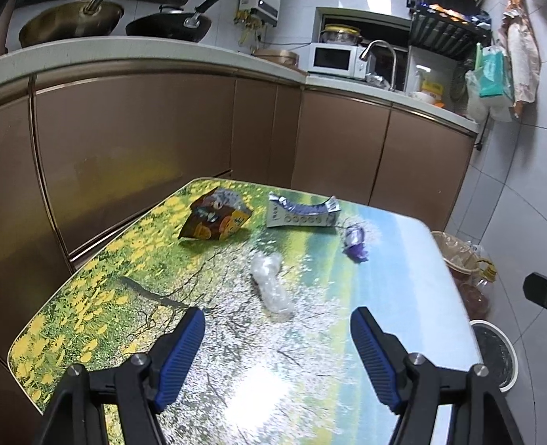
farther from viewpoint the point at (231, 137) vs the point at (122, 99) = point at (231, 137)
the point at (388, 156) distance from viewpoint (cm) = 107.0
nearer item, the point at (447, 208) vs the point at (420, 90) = point at (447, 208)
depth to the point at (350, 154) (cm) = 115.6
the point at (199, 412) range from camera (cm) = 15.1
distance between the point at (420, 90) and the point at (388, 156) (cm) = 68.4
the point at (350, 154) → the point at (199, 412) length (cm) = 121.2
